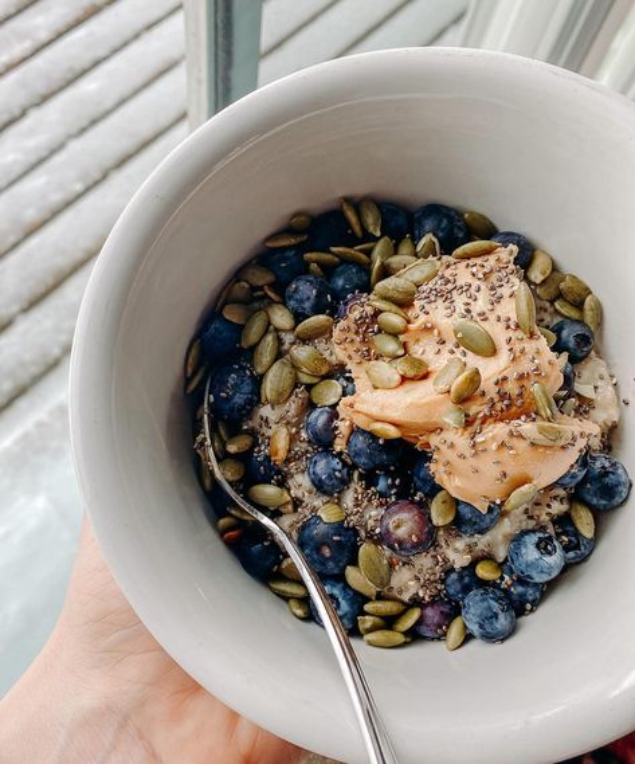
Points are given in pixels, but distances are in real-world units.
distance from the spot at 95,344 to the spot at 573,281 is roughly 5.1 inches
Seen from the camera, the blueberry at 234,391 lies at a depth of 14.4 inches.
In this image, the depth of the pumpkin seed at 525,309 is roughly 13.7 inches.
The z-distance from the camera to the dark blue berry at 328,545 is 13.9 inches.
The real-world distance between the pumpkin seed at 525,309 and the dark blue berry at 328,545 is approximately 3.1 inches.
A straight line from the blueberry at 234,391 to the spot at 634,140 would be 4.8 inches long.
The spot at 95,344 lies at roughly 13.0 inches from the camera.
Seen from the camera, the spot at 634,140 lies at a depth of 13.4 inches.
